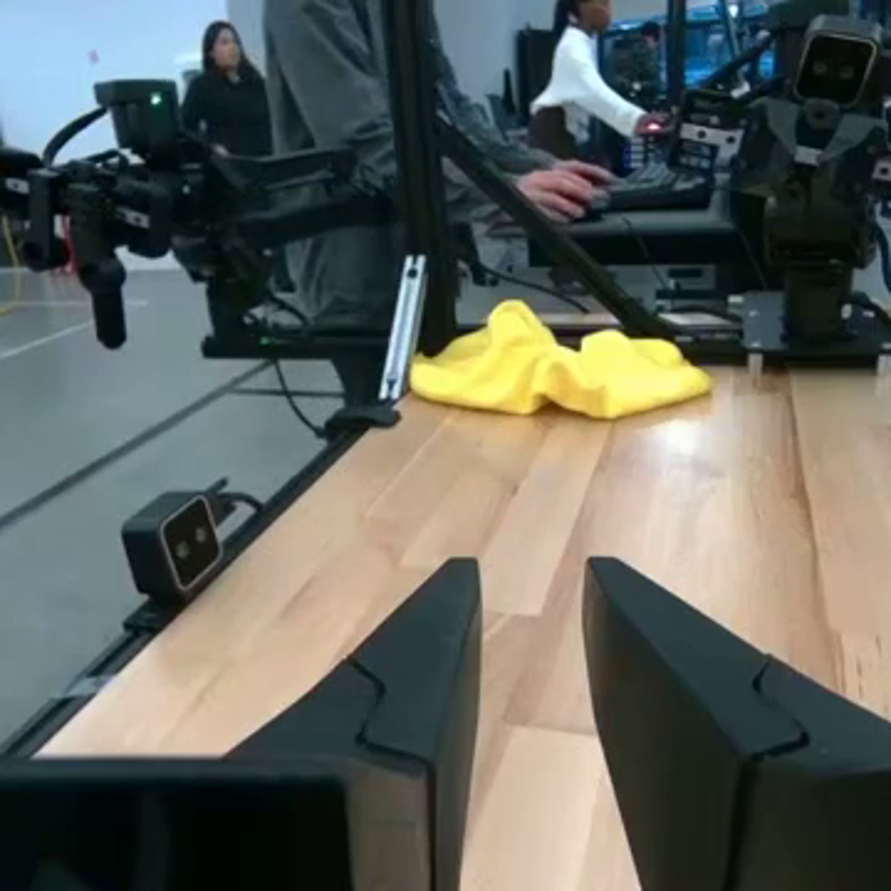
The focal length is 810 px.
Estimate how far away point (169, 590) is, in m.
0.436
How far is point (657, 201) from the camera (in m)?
1.200
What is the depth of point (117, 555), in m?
2.256
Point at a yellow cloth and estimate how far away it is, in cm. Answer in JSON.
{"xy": [503, 370], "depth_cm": 69.0}
